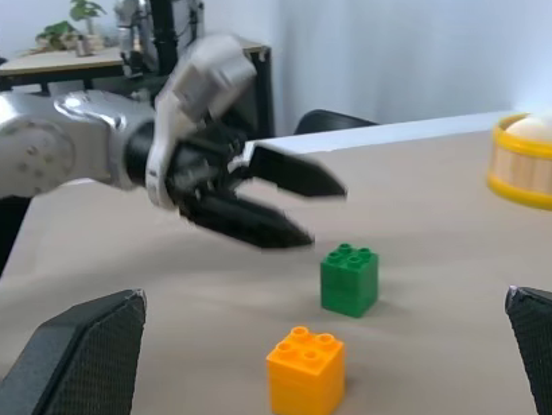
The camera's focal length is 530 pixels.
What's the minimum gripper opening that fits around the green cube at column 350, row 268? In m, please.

0.039

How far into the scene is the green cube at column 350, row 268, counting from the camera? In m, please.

0.352

